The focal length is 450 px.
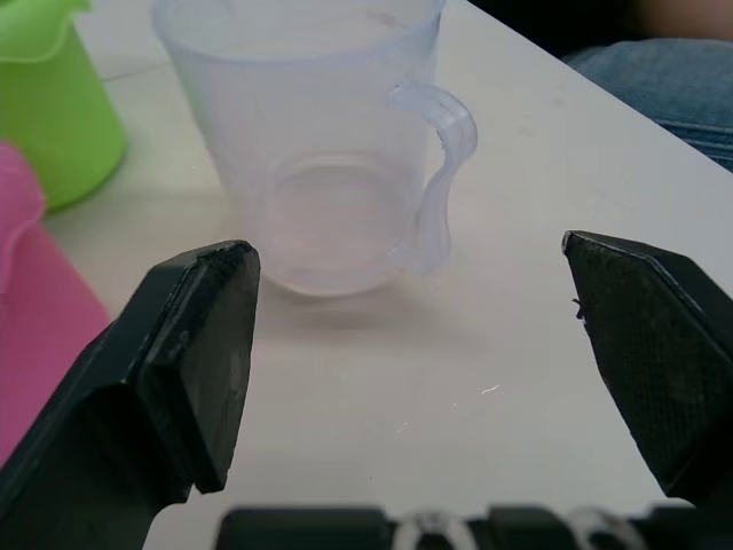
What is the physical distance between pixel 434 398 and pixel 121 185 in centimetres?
19.7

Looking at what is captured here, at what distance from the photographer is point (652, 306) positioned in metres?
0.068

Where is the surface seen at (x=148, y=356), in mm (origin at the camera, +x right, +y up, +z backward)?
(-27, -11, -56)

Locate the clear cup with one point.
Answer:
(332,138)

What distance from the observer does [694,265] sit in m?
0.070

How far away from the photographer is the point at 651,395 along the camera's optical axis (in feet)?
0.223

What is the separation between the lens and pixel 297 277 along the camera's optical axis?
0.615ft

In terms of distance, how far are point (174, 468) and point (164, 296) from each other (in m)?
0.023

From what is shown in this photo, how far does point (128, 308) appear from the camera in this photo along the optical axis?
0.062 meters

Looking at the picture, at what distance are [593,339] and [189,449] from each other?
0.242ft

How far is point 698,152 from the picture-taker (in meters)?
0.252

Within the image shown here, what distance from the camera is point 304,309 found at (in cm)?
18.3

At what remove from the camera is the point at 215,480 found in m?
0.065

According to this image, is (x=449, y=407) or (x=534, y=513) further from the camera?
(x=449, y=407)

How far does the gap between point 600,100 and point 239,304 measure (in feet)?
1.022

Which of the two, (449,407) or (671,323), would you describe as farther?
(449,407)

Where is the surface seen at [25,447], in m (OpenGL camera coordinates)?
(-0.039, -0.020, -0.051)
